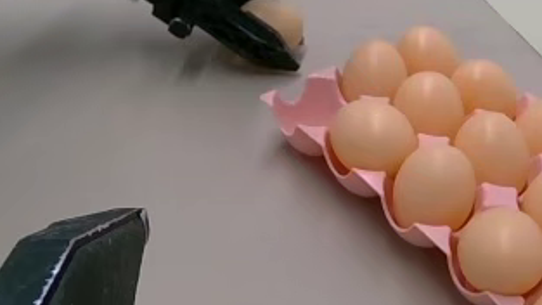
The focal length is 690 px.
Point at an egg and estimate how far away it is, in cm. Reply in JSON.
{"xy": [435, 181], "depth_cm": 32.1}
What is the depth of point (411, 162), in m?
0.330
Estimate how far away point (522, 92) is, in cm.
46.6
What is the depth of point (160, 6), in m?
0.427
